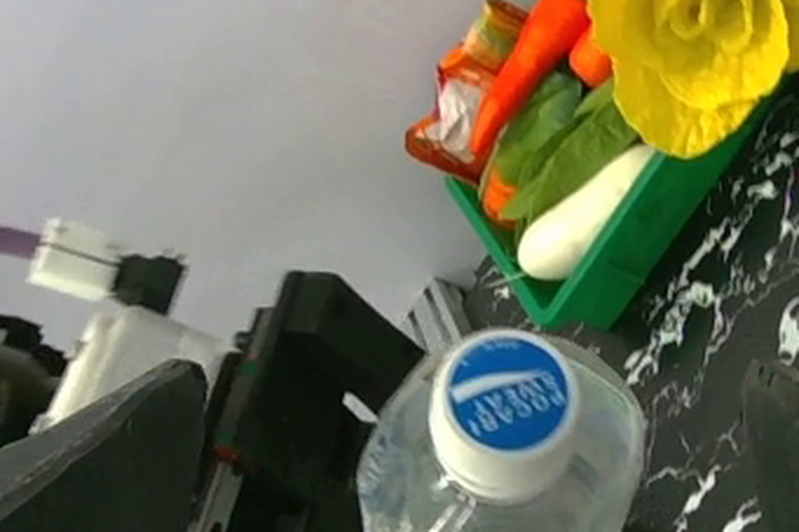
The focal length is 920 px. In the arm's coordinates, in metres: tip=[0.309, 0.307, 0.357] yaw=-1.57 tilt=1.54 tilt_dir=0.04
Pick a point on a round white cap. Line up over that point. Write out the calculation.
Round white cap: pixel (504, 406)
Spot straight below the gripper: right of the image
Error right in the image ≈ -0.024 m
Error up in the image ≈ 0.015 m
Image right, in the arm's axes = (cos(yaw), sin(yaw)) = (cos(-1.57), sin(-1.57)) = (0.001, -1.000)
Image up, in the arm's axes = (-sin(yaw), cos(yaw)) = (1.000, 0.001)
Move = error right × image right + error up × image up = -0.024 × (0.001, -1.000) + 0.015 × (1.000, 0.001) = (0.015, 0.024) m
Goal = tip + move = (0.309, 0.307) + (0.015, 0.024) = (0.324, 0.331) m
Distance to move = √(0.015² + 0.024²) = 0.028 m
Lined up already (within 0.02 m)? 0.028 ≥ 0.02, so no
